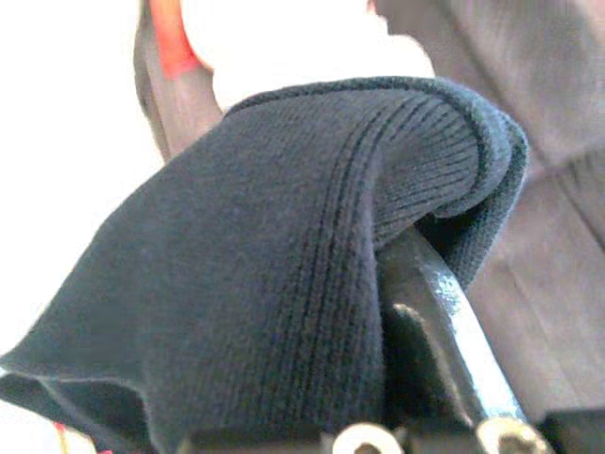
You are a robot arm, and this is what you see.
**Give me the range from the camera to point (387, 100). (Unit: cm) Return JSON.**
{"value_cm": 6.2}

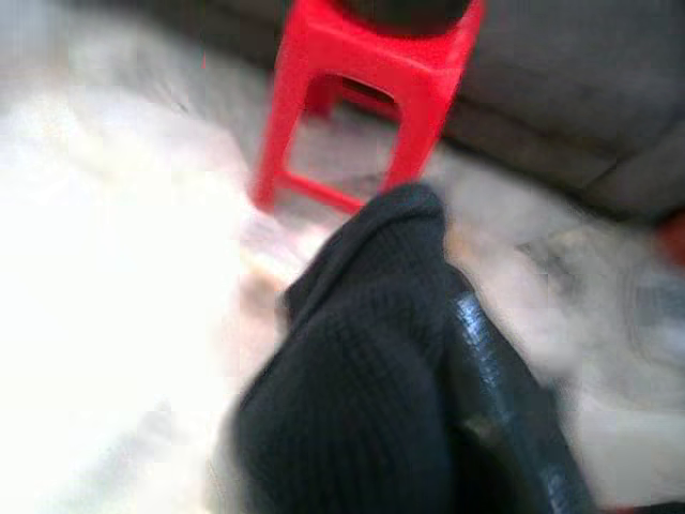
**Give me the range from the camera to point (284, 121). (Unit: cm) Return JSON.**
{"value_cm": 80.9}

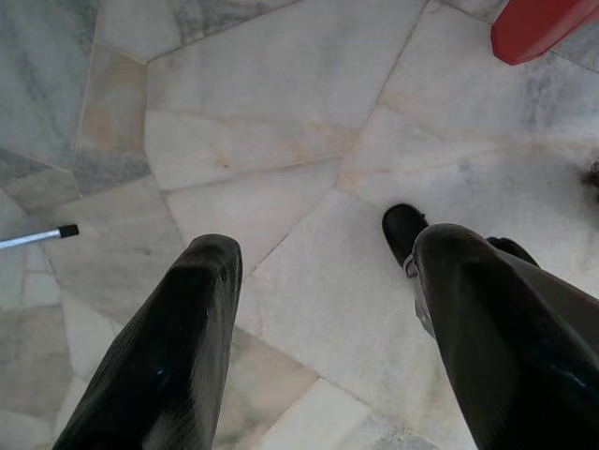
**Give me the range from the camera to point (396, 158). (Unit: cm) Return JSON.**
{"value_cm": 61.7}

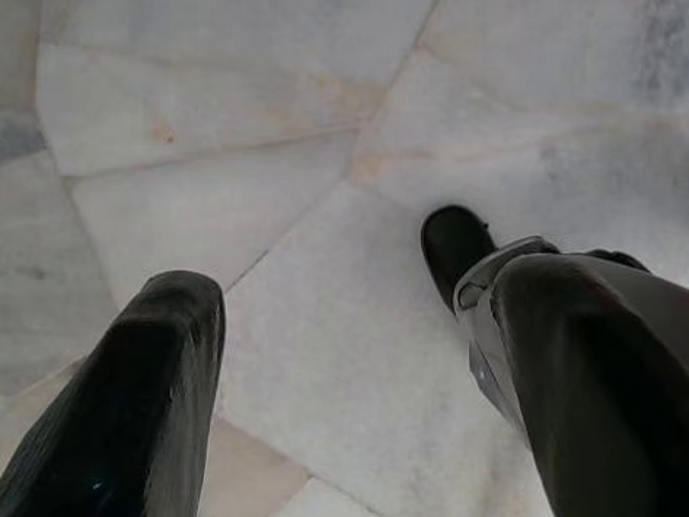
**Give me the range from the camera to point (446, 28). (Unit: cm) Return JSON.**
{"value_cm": 59.8}

